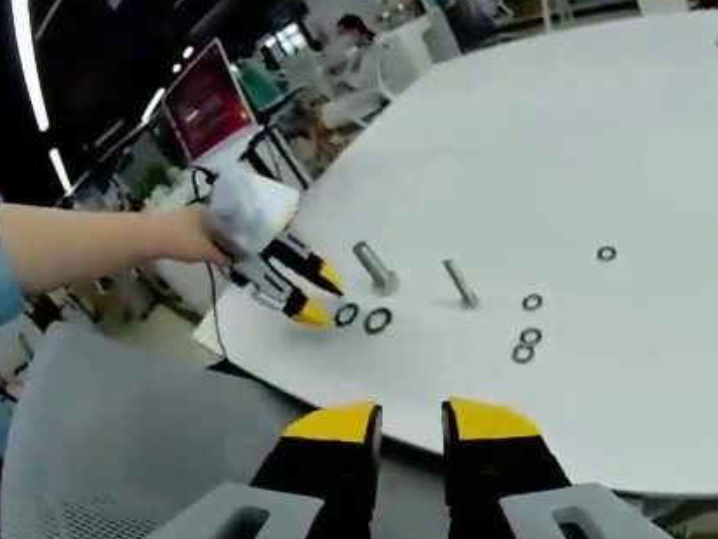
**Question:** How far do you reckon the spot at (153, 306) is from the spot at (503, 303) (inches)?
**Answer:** The distance from the spot at (153, 306) to the spot at (503, 303) is 163.5 inches.

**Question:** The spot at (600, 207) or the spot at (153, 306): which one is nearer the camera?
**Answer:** Of the two, the spot at (600, 207) and the spot at (153, 306), the one nearest the camera is the spot at (600, 207).

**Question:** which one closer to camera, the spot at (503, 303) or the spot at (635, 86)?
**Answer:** In the comparison between the spot at (503, 303) and the spot at (635, 86), the closer to the camera is the spot at (503, 303).

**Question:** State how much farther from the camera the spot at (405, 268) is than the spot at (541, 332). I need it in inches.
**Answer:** From the viewpoint, the spot at (405, 268) is farther than the spot at (541, 332) by approximately 6.6 inches.

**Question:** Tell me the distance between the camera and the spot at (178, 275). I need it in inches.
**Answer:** As far as I can tell, the spot at (178, 275) is 89.6 inches from the camera.

